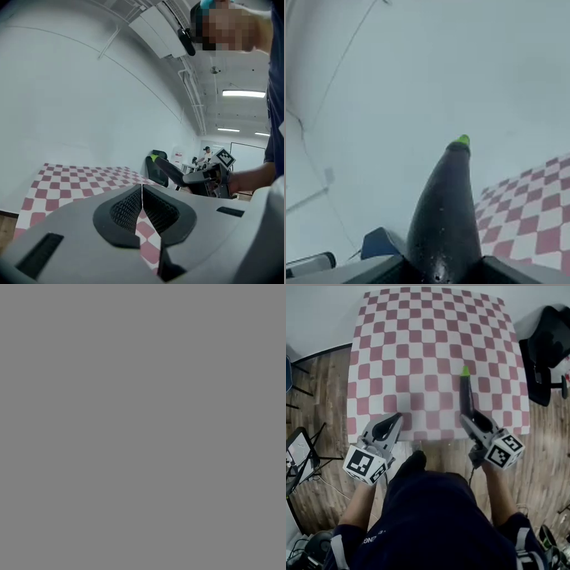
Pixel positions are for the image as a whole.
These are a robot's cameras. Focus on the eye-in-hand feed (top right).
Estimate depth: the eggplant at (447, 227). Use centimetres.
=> 10.6 centimetres
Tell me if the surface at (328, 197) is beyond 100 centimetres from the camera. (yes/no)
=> yes
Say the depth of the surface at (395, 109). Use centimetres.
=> 126.2 centimetres
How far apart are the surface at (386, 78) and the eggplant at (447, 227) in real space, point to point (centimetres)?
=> 121.7 centimetres
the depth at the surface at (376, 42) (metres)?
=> 1.134 metres
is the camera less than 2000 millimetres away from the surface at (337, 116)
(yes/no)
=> yes
